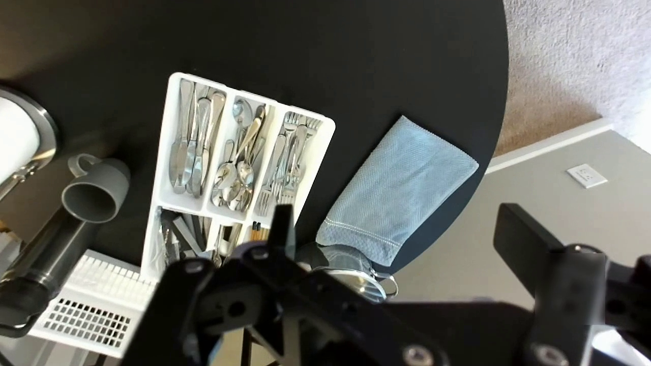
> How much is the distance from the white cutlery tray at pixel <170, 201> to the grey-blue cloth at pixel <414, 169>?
Around 50.1 cm.
